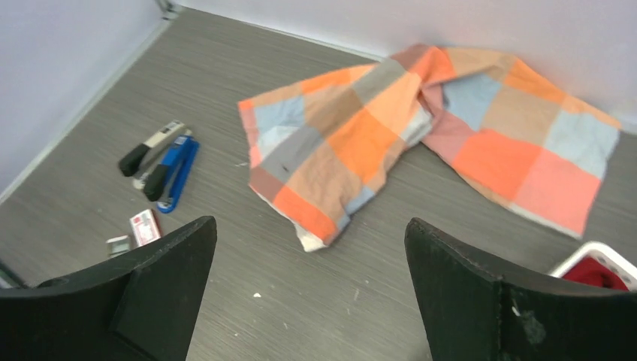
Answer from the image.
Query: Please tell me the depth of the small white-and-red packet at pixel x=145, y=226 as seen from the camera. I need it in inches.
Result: About 22.7 inches.
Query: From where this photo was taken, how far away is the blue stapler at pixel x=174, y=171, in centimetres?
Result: About 60.4 centimetres.
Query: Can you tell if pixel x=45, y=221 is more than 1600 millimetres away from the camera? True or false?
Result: False.
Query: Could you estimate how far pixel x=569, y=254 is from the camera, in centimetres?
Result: About 46.0 centimetres.
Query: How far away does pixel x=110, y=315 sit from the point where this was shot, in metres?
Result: About 0.074 metres.
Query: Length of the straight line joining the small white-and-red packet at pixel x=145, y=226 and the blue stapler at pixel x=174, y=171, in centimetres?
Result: About 10.9 centimetres.
